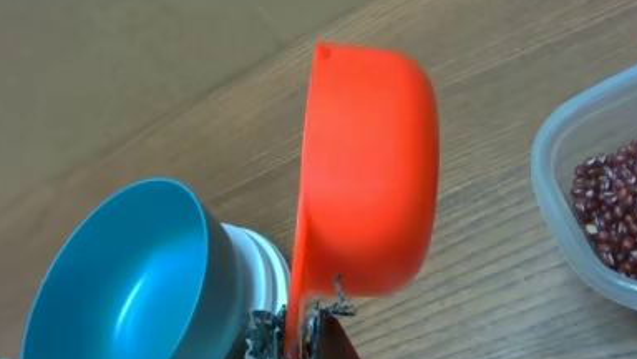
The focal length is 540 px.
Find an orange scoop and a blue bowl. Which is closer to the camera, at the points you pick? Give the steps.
Orange scoop: at (369, 157), depth ≈ 9.2 cm
Blue bowl: at (136, 309), depth ≈ 41.9 cm
Compare the depths: 9.2 < 41.9
Answer: orange scoop
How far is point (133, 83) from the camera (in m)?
0.61
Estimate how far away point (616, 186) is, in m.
0.28
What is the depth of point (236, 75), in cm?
60.7
